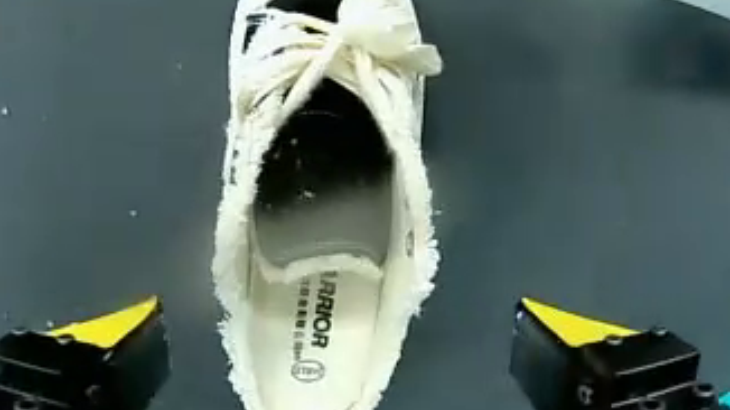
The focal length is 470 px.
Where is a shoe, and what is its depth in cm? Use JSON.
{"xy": [354, 148], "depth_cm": 18.7}
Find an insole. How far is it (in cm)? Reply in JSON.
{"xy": [310, 328], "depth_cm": 22.2}
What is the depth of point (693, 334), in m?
0.310
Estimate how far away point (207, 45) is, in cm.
24.4
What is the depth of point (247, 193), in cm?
15.2
